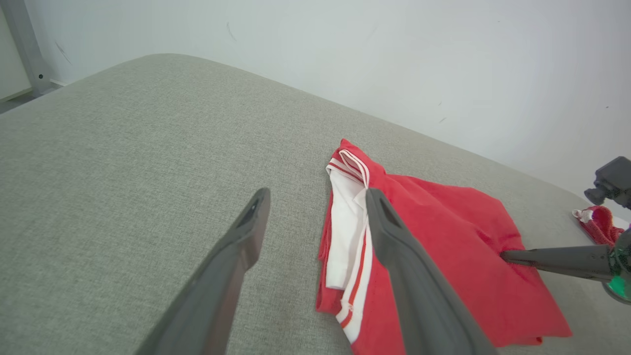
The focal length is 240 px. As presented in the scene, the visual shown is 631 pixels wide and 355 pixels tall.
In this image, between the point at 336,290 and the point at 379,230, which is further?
the point at 336,290

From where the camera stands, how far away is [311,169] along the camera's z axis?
250 mm

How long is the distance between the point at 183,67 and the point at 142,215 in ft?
0.933

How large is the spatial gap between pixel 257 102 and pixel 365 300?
0.275m

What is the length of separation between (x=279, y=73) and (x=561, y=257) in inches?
22.69

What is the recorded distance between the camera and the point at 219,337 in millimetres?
60

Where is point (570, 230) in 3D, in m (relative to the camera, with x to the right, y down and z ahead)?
(0.385, 0.089, 0.338)

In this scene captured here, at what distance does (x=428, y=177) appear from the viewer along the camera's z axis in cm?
30.9

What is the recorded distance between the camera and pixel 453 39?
0.506 metres

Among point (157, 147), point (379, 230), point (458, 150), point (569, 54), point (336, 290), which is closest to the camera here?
point (379, 230)

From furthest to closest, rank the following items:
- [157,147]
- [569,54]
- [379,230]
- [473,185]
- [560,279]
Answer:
[569,54] > [473,185] > [560,279] > [157,147] > [379,230]

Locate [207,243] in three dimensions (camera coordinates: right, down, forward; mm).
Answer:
(-76, 52, 171)

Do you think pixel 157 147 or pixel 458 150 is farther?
pixel 458 150

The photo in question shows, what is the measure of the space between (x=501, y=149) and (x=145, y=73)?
0.824m

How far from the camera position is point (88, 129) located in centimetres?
21.5

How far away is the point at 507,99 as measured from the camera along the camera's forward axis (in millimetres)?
569

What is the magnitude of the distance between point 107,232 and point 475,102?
718 mm

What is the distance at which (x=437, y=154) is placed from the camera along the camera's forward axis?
384 millimetres

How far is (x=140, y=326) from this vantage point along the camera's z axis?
13.3 centimetres

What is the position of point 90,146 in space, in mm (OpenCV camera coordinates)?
(-193, -21, 201)

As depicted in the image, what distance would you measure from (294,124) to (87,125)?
0.210m

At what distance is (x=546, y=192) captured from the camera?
43.3 centimetres

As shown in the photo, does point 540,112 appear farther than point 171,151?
Yes
